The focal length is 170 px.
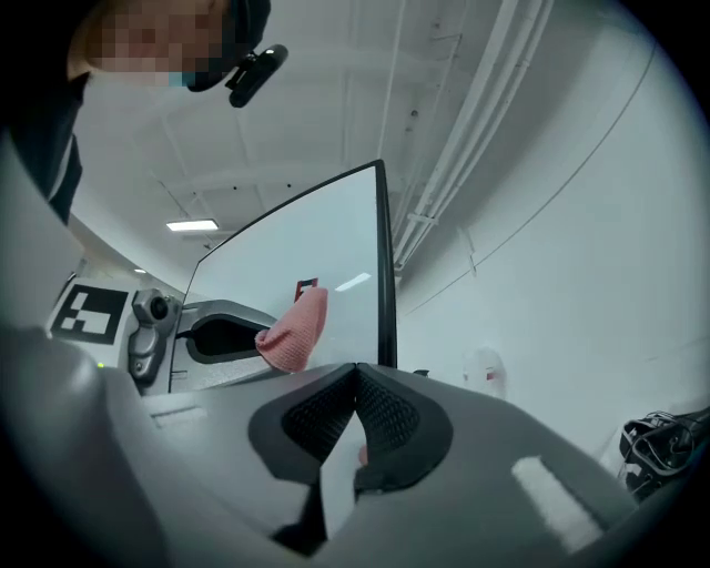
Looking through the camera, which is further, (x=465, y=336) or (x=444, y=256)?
(x=444, y=256)

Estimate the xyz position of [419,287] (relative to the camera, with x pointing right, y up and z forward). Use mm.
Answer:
(1126, -59, 2791)

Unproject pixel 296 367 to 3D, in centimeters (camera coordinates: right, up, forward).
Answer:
(-4.7, -6.8, 12.6)

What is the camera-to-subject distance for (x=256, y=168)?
7.036 feet

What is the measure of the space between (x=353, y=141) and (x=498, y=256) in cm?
219.8

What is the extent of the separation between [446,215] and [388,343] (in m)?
2.535

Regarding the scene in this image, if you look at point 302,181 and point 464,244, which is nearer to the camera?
point 464,244

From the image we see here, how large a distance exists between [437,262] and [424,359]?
1461mm

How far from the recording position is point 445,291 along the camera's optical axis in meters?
2.005

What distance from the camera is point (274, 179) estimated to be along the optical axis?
2.346 m

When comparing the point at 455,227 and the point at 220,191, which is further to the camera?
the point at 220,191

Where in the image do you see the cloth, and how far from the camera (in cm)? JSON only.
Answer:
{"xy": [295, 328], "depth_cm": 13.0}

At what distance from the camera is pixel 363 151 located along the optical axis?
1967 millimetres

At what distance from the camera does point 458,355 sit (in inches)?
61.73

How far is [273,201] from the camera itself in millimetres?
2745

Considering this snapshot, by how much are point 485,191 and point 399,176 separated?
50.43 inches

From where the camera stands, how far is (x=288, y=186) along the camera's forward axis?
250.5 centimetres

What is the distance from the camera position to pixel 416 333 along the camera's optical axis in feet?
8.890
